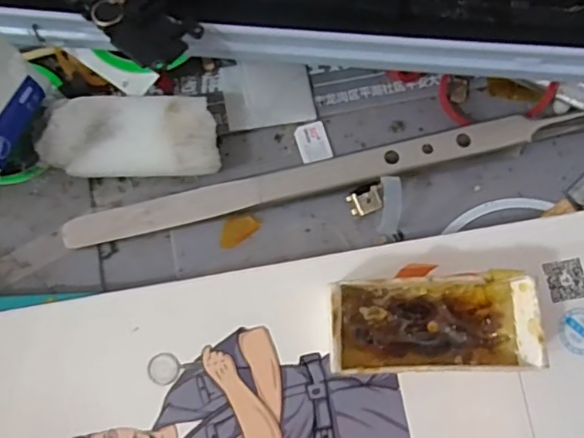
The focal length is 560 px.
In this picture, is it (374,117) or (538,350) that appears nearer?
(538,350)

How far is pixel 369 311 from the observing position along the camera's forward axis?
13.3 cm

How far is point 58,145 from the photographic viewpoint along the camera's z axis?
0.483 ft

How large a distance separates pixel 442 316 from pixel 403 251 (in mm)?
20

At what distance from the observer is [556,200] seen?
0.161 m

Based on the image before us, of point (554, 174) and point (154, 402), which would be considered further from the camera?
point (554, 174)

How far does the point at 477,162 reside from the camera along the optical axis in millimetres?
163

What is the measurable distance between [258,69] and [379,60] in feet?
0.111

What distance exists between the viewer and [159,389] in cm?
13.6

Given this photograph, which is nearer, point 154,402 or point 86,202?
point 154,402

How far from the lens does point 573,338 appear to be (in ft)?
0.464

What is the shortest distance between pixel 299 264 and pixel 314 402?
0.035 m

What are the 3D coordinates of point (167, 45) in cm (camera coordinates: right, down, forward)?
(-3.0, -4.1, 13.2)

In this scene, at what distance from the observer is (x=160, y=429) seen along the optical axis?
5.30 inches

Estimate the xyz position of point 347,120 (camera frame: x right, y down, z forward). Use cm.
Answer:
(1.7, -3.0, 16.7)

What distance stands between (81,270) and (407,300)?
8.8 cm

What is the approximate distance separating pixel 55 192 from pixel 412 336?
0.105 m

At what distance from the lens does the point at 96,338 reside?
0.139 m

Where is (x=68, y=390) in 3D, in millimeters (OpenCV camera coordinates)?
(-55, 42, 137)

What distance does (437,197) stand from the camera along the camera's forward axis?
0.525 feet

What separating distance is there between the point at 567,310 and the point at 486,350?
1.16 inches
